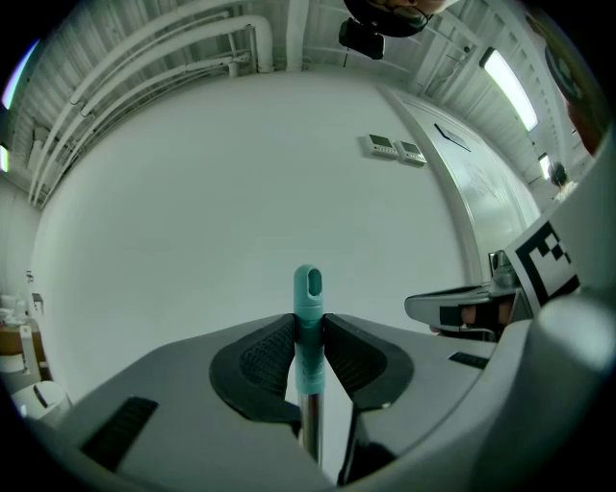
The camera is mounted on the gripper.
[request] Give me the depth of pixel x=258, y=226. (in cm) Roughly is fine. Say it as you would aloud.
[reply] twenty-six centimetres
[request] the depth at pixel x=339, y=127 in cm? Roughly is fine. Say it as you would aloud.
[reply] thirty-seven centimetres
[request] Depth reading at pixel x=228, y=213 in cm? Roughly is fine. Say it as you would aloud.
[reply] twenty-six centimetres
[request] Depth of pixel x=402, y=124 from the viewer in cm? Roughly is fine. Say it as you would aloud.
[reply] forty-four centimetres
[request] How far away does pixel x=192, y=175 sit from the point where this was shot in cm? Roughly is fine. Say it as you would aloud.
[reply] twenty-eight centimetres
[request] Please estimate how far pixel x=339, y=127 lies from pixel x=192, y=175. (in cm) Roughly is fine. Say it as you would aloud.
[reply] forty-four centimetres
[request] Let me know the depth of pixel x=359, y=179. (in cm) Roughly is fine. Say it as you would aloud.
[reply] thirty-one centimetres
